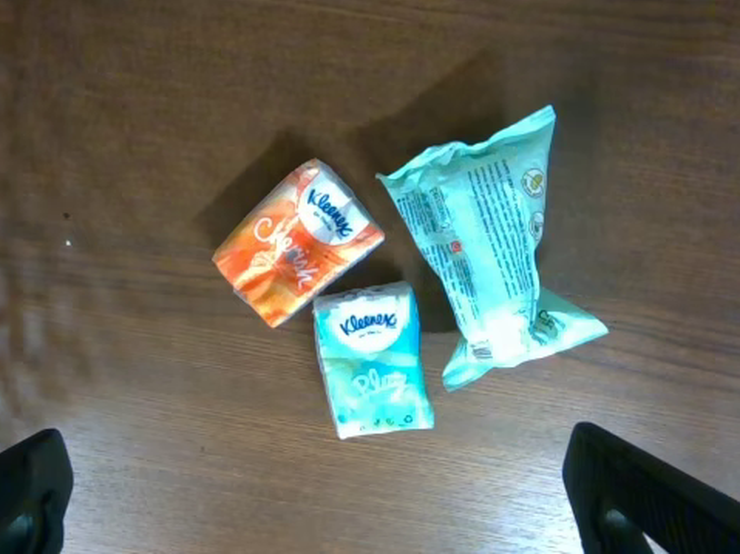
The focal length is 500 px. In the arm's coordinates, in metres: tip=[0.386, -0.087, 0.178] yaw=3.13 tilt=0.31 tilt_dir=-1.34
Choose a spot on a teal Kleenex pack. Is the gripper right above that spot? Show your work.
Teal Kleenex pack: at (366, 320)
Spot straight below the gripper: (344, 294)
Error right in the picture ≈ 0.012 m
Error up in the picture ≈ -0.012 m
Picture right, in the arm's axes = (cos(yaw), sin(yaw)) = (cos(3.13), sin(3.13)) = (-1.000, 0.012)
Picture up, in the arm's axes = (-sin(yaw), cos(yaw)) = (-0.012, -1.000)
Move = error right × picture right + error up × picture up = 0.012 × (-1.000, 0.012) + (-0.012) × (-0.012, -1.000) = (-0.012, 0.012) m
Goal = tip + move = (0.386, -0.087) + (-0.012, 0.012) = (0.374, -0.075) m
Length of the move = √((-0.012)² + 0.012²) = 0.017 m
Lined up (within 0.02 m)? 0.017 < 0.02, so yes
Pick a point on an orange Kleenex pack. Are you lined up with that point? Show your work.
Orange Kleenex pack: at (308, 232)
Spot straight below the gripper: (344, 294)
Error right in the picture ≈ -0.018 m
Error up in the picture ≈ 0.031 m
Picture right, in the arm's axes = (cos(yaw), sin(yaw)) = (cos(3.13), sin(3.13)) = (-1.000, 0.012)
Picture up, in the arm's axes = (-sin(yaw), cos(yaw)) = (-0.012, -1.000)
Move = error right × picture right + error up × picture up = -0.018 × (-1.000, 0.012) + 0.031 × (-0.012, -1.000) = (0.018, -0.031) m
Goal = tip + move = (0.386, -0.087) + (0.018, -0.031) = (0.404, -0.118) m
Length of the move = √(0.018² + (-0.031)²) = 0.036 m
Lined up (within 0.02 m)? 0.036 ≥ 0.02, so no
